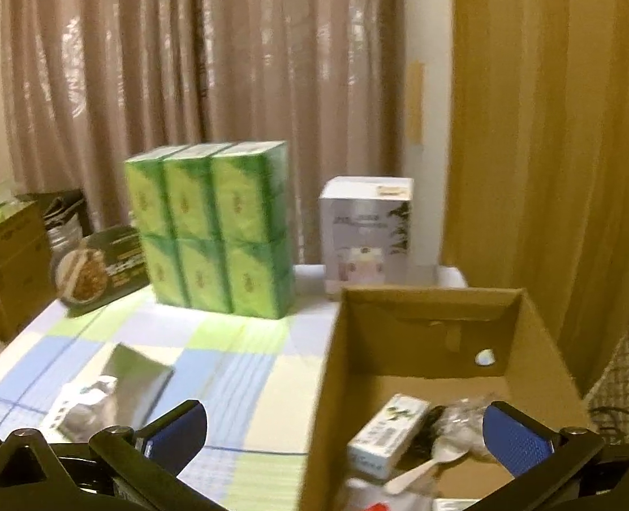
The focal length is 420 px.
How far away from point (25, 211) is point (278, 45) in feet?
3.492

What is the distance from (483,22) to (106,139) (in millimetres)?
1526

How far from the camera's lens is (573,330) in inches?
32.41

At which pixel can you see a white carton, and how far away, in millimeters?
[389, 435], 360 millimeters

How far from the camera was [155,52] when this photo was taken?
4.625ft

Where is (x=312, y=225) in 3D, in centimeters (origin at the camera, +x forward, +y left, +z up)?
(165.3, 0.8, 11.8)

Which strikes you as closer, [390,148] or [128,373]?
[128,373]

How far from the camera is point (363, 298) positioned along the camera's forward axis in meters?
0.472

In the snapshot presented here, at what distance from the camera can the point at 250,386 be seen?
1.695 ft

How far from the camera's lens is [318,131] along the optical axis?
4.995 feet

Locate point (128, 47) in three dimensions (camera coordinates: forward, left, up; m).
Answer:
(1.411, 0.735, 0.835)

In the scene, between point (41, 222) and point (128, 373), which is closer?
point (128, 373)

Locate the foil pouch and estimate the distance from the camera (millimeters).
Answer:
[132,387], 447 millimeters

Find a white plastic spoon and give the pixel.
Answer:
[420,469]

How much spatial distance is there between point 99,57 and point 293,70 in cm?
82.6

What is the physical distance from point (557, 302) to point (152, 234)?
2.649ft

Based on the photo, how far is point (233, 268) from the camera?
637mm

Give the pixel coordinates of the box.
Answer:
(332,381)

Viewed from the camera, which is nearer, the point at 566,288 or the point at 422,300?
the point at 422,300

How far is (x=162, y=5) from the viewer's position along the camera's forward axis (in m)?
1.323

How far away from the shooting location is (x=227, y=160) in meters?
0.563
